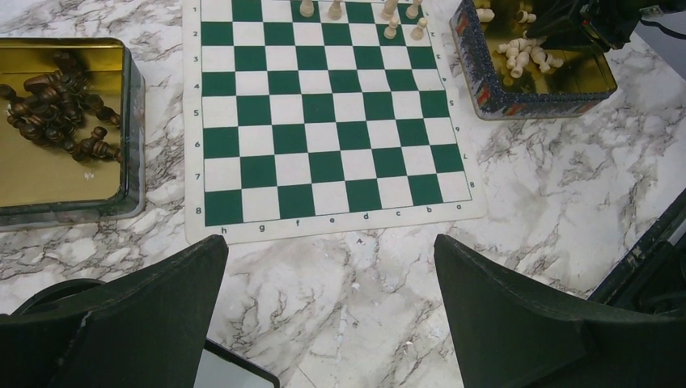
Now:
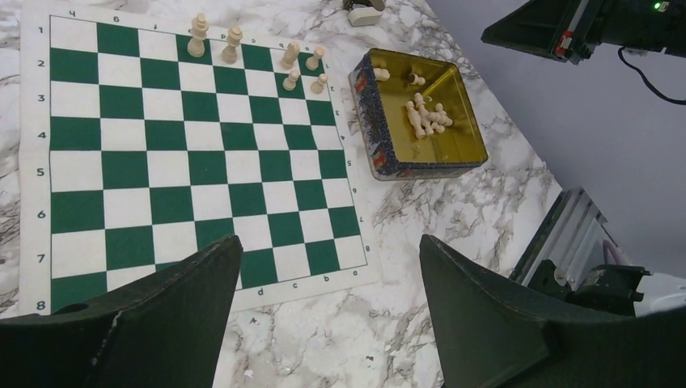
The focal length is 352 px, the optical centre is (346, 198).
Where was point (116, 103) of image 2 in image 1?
[246, 59]
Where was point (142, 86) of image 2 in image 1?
[265, 44]
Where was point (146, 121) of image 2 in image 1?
[268, 72]
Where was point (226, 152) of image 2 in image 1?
[334, 94]
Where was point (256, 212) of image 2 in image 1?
[361, 147]
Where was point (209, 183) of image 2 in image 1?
[319, 121]
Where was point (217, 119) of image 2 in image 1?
[325, 67]
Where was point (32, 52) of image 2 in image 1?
[190, 26]
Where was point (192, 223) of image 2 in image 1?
[306, 154]
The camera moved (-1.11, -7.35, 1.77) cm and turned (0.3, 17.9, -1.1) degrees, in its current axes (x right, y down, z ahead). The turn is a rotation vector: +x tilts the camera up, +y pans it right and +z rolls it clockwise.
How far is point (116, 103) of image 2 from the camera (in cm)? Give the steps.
In image 1: (246, 59)
Lens distortion: small
With the camera's turn undone = (246, 59) rotated by (-0.3, -17.9, 1.1) degrees = (114, 36)
Parallax in y = 36 - 103 = -67 px
Pixels from centre = 36 - 198 = -162 px
Depth = (focal length * move down - pixels from centre * move ahead) / parallax = (352 * (-7.35) - (-162) * 1.77) / (-67) = (-2587.2 - (-286.74)) / (-67) = -2300.46 / (-67) = 34.3 cm
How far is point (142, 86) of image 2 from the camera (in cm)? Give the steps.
In image 1: (265, 44)
Lens distortion: small
With the camera's turn undone = (265, 44) rotated by (-0.3, -17.9, 1.1) degrees = (140, 23)
Parallax in y = 23 - 86 = -63 px
Pixels from centre = 23 - 198 = -175 px
Depth = (focal length * move down - pixels from centre * move ahead) / parallax = (352 * (-7.35) - (-175) * 1.77) / (-63) = (-2587.2 - (-309.75)) / (-63) = -2277.45 / (-63) = 36.1 cm
